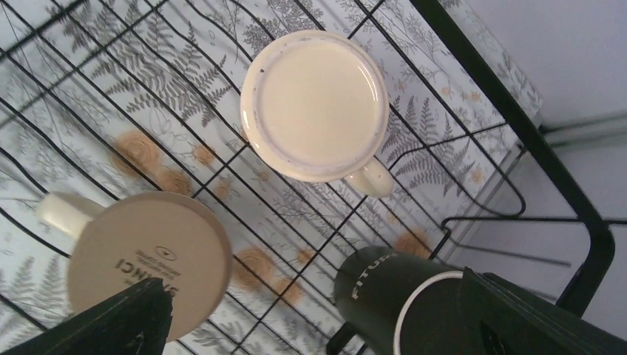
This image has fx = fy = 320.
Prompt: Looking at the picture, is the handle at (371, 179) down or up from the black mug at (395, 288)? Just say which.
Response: Up.

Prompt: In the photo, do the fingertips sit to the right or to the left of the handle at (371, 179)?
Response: Left.

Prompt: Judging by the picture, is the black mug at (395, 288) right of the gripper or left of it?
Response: Right.

